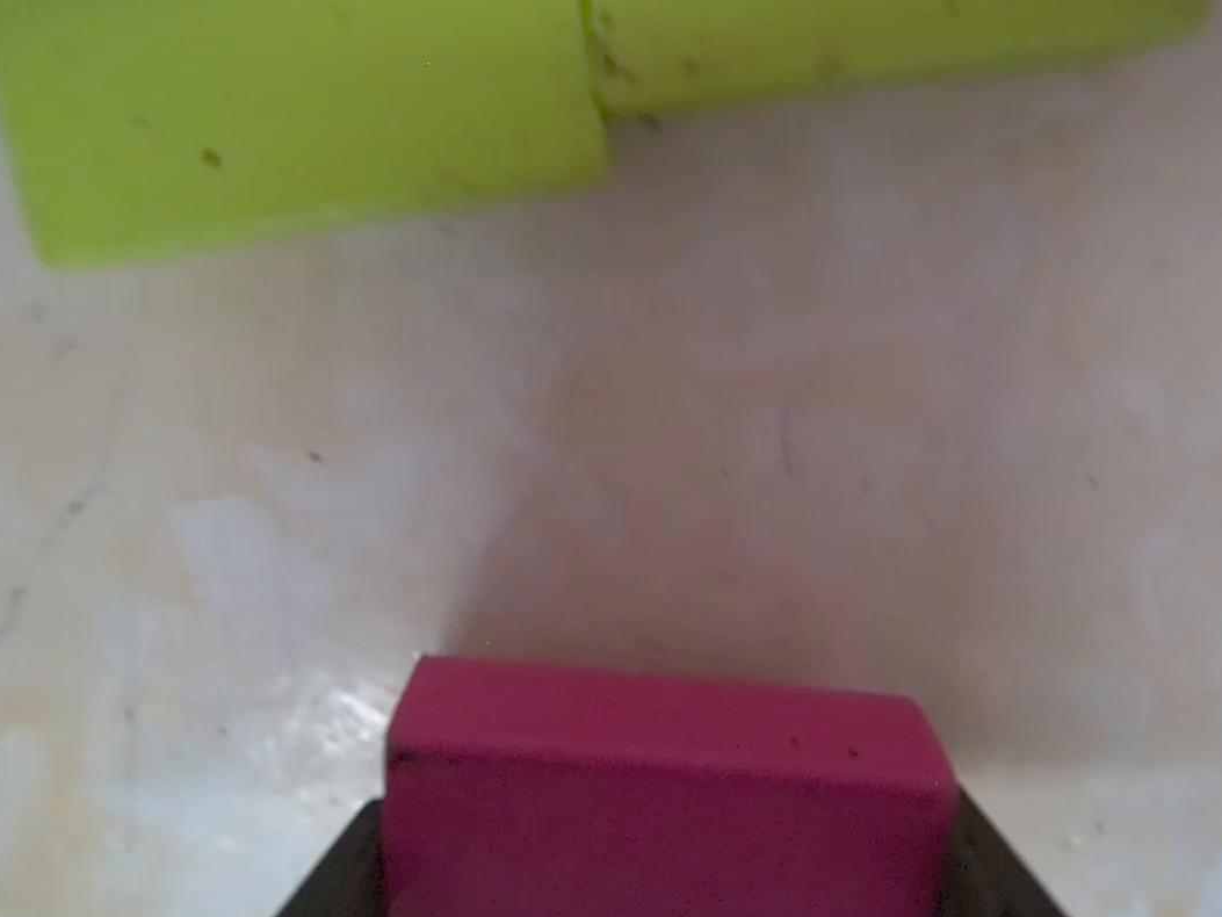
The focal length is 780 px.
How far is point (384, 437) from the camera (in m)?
0.101
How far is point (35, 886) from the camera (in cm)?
11.5
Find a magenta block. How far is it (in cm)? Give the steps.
Location: (621, 820)
Endpoints: (386, 802), (944, 851)
Span in pixels = √((944 - 386)² + (851 - 802)²) = 560 px
True span ≈ 6.0 cm
Depth = focal length · true span / span in pixels = 780 · 6.0 / 560 = 8.4 cm
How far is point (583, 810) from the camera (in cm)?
8.3
